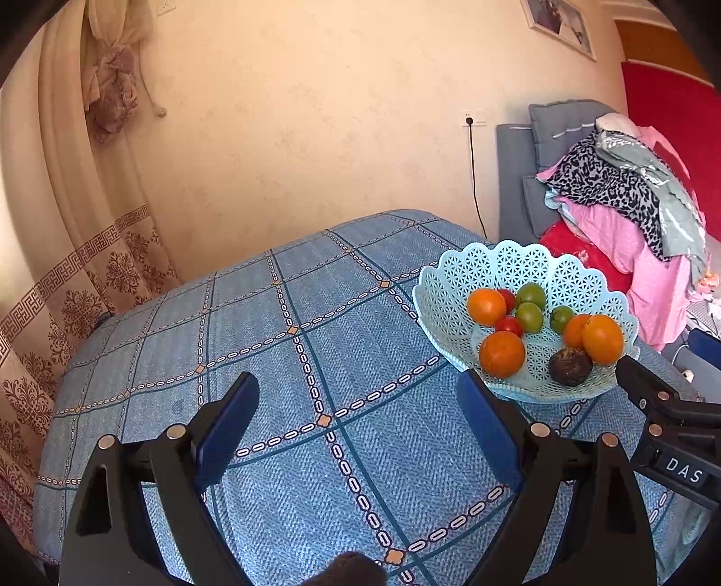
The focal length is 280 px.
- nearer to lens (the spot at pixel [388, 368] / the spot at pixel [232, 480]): the spot at pixel [232, 480]
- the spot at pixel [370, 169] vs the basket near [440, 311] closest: the basket near [440, 311]
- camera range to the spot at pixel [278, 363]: 282 mm
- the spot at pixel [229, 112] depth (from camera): 798 mm
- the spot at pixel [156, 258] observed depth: 900 mm
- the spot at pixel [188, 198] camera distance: 904 mm
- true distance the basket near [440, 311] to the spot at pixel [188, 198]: 1074 mm
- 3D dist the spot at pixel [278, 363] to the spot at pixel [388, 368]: 118 mm
